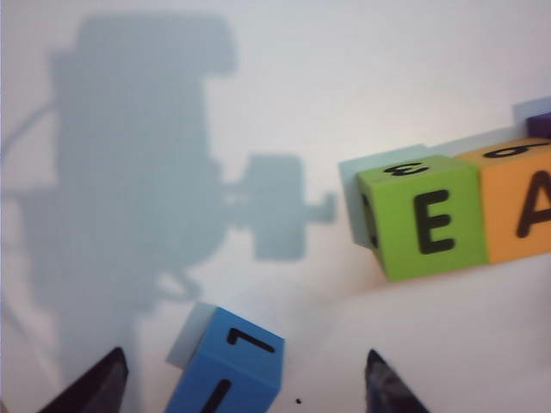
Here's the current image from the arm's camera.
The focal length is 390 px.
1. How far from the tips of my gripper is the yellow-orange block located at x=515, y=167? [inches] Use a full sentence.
The yellow-orange block located at x=515, y=167 is located 5.9 in from the end effector's fingertips.
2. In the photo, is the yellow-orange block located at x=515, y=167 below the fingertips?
No.
